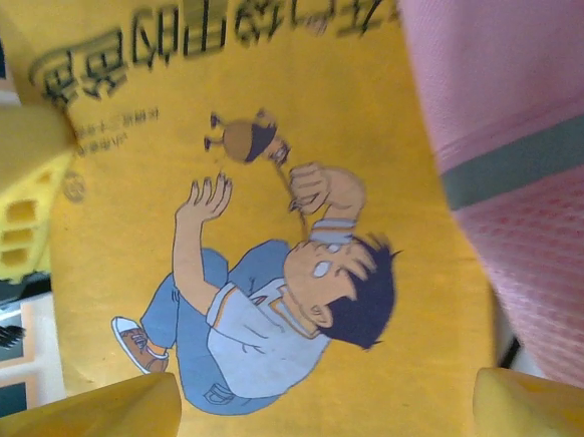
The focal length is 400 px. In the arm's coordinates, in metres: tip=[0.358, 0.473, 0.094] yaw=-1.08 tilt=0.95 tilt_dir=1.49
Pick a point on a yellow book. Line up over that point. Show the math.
Yellow book: at (426, 381)
Spot straight below the gripper: (432, 354)
Error right in the image ≈ -0.002 m
Error up in the image ≈ -0.009 m
Image right, in the arm's axes = (cos(yaw), sin(yaw)) = (cos(-1.08), sin(-1.08)) = (0.471, -0.882)
Image up, in the arm's axes = (-sin(yaw), cos(yaw)) = (0.882, 0.471)
Move = error right · image right + error up · image up = -0.002 · (0.471, -0.882) + (-0.009) · (0.882, 0.471) = (-0.009, -0.002) m
New position = tip + move = (0.358, 0.473) + (-0.009, -0.002) = (0.349, 0.471) m
Distance to move = √((-0.009)² + (-0.002)²) = 0.009 m
Lined up before the move (within 0.02 m)? 0.009 < 0.02, so yes
